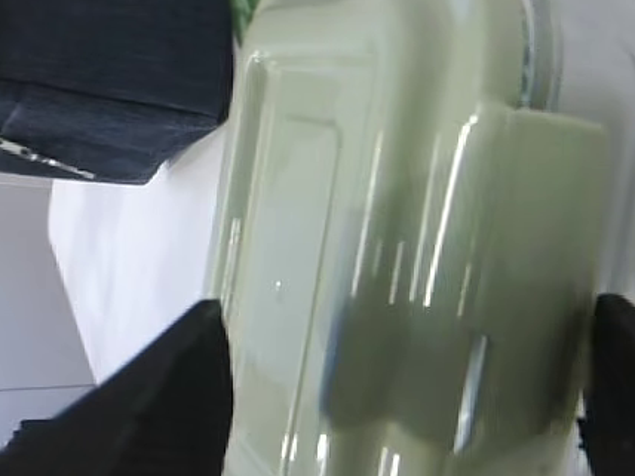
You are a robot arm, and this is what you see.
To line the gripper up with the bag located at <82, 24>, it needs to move 14 cm to the left.
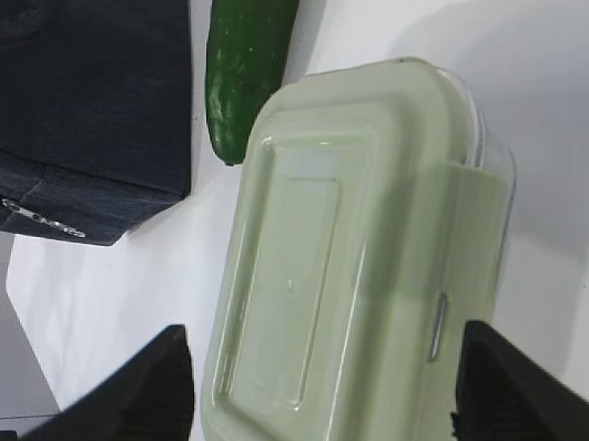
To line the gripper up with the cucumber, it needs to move 3 cm to the left.
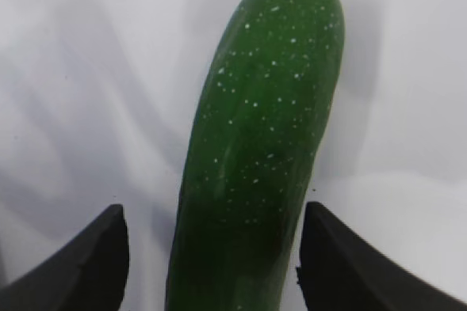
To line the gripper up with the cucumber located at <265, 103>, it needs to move 2 cm to the right.
